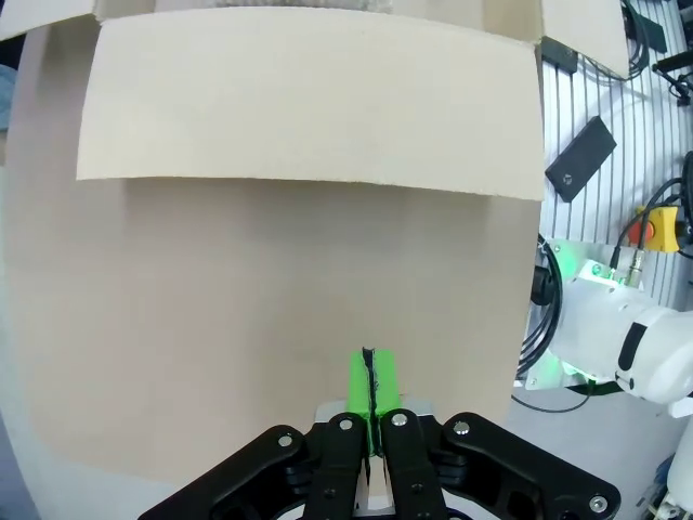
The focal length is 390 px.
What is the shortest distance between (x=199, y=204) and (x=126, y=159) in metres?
0.12

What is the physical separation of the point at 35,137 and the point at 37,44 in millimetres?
117

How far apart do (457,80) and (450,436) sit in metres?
0.23

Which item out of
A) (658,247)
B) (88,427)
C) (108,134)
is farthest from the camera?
(658,247)

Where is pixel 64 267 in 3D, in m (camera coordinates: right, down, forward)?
(-0.293, 0.003, 0.339)

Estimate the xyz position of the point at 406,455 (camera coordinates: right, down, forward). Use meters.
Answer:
(0.016, 0.048, 0.090)

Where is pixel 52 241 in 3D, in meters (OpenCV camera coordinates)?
(-0.307, -0.024, 0.334)

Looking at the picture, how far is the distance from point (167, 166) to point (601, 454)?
44.86 inches

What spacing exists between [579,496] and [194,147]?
25.6 cm

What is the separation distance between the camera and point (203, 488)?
8.2 centimetres

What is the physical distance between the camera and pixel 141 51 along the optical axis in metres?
0.23

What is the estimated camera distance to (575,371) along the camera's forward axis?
54.6 centimetres

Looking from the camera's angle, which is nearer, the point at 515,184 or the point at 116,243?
the point at 515,184

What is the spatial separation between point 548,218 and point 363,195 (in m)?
0.33

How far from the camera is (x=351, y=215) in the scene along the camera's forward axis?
361mm

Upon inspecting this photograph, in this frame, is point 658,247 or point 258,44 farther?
point 658,247

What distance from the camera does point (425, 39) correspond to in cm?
24.2

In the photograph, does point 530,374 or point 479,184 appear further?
point 530,374

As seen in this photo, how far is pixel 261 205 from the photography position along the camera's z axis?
352 millimetres

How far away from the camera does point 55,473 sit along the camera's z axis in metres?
0.51

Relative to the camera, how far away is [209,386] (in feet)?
1.22

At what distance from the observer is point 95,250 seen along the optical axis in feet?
1.12

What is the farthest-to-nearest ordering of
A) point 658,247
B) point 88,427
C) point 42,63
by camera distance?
point 658,247
point 88,427
point 42,63
